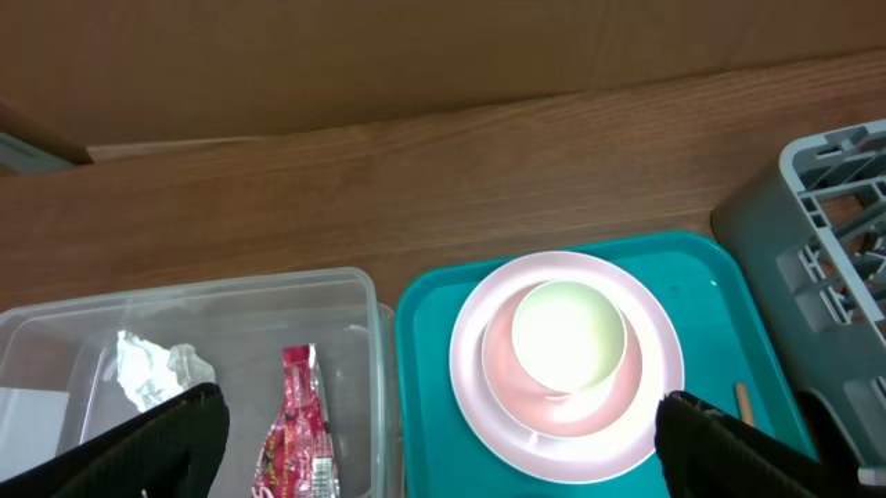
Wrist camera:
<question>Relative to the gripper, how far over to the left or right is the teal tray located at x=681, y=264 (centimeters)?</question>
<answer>21.3 to the right</answer>
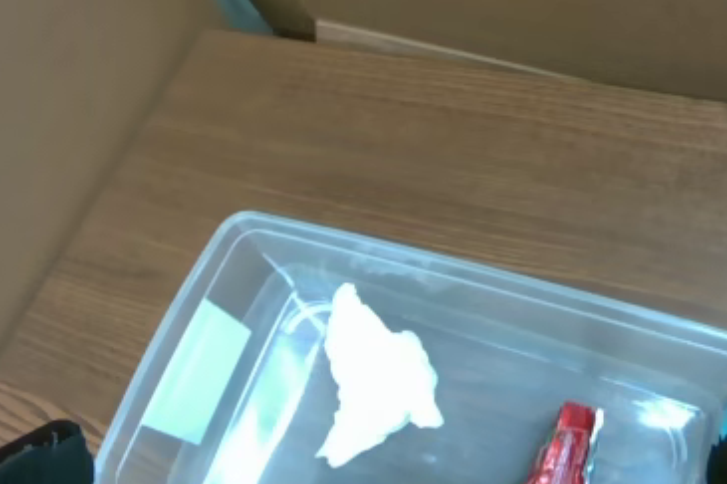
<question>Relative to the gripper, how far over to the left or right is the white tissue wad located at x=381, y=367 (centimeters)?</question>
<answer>1.2 to the left</answer>
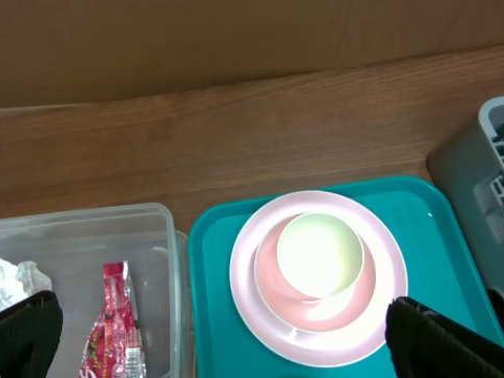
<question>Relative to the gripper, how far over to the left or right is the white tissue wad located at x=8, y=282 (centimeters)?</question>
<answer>23.2 to the left</answer>
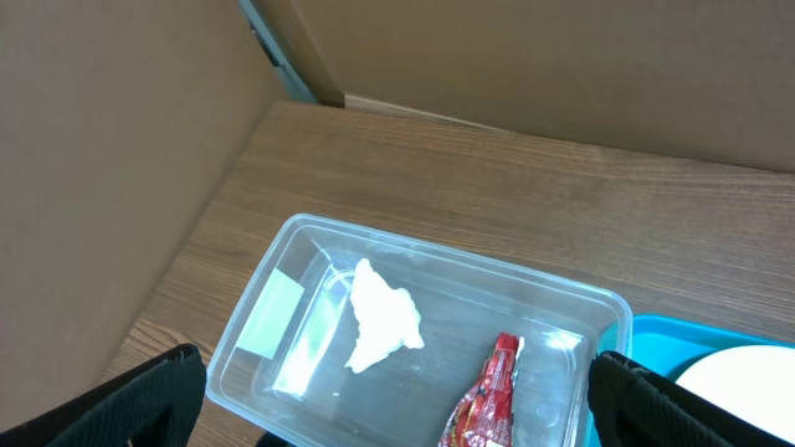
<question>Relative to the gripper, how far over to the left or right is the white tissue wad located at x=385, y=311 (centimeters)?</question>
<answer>1.2 to the left</answer>
